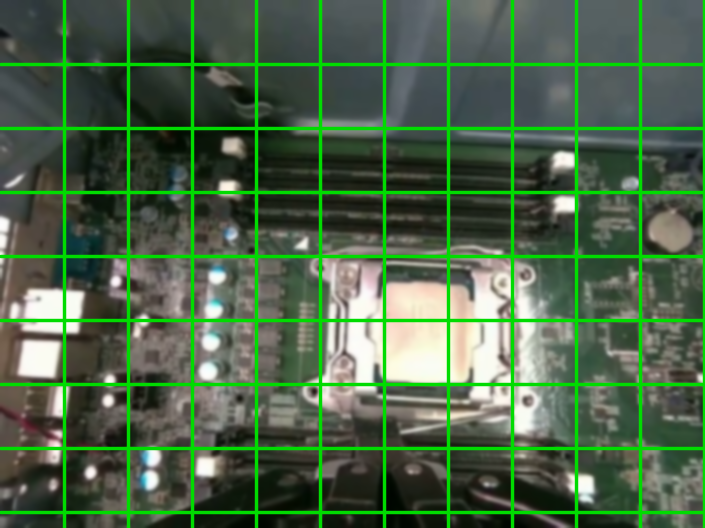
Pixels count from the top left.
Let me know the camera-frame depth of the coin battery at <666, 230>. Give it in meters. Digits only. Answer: 0.20
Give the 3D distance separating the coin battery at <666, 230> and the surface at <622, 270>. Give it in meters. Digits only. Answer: 0.03
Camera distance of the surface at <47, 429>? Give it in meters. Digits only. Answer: 0.17
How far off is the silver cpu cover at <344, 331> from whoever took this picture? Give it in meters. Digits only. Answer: 0.19
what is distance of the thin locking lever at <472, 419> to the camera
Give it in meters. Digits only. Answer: 0.19
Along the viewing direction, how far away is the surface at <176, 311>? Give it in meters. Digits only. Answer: 0.20
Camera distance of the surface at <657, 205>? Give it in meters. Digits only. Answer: 0.20
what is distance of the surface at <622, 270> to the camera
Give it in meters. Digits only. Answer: 0.20
